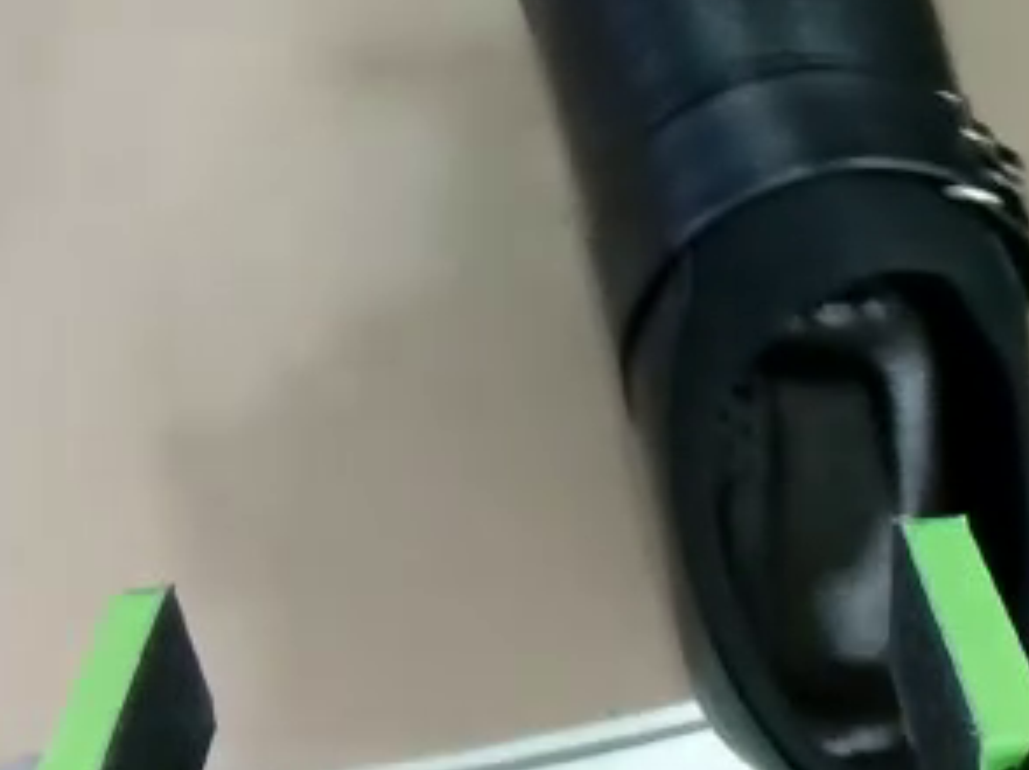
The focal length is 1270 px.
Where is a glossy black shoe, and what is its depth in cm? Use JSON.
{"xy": [813, 246], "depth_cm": 18.9}
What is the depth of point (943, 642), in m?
0.117
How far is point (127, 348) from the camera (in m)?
0.277
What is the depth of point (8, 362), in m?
0.275
